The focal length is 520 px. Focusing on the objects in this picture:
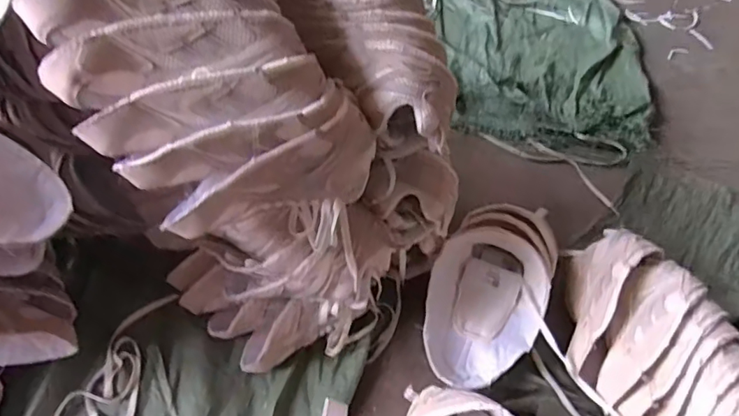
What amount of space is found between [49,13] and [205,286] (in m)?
0.427

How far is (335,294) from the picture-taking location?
0.633 meters

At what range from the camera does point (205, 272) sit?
76.8 cm

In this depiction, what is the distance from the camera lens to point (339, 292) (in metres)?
0.631

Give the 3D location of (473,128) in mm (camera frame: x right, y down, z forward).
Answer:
(213, -164, 1077)

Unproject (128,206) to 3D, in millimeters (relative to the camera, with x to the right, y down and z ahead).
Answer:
(-368, -2, 799)

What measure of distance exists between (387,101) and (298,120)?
0.113 meters

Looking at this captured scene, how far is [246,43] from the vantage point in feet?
1.551

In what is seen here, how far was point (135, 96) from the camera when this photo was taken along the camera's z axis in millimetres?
444

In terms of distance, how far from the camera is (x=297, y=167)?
1.661 ft

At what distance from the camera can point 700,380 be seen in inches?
24.64

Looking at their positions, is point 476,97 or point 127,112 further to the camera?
point 476,97

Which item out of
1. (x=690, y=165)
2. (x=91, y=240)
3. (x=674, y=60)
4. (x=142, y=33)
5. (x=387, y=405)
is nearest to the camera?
(x=142, y=33)

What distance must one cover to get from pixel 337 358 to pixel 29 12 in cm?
55.5

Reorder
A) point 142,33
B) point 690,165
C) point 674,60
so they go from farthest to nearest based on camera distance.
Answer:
point 674,60
point 690,165
point 142,33

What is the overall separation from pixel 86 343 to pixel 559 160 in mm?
876

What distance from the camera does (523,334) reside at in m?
0.719

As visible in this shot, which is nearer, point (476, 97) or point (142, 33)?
point (142, 33)

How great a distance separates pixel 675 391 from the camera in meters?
0.630

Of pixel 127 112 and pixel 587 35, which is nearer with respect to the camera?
pixel 127 112

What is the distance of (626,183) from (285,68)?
74.8cm

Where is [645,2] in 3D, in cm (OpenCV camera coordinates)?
(72.4, -53.9, 137.4)

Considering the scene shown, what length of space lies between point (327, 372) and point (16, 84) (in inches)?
20.99
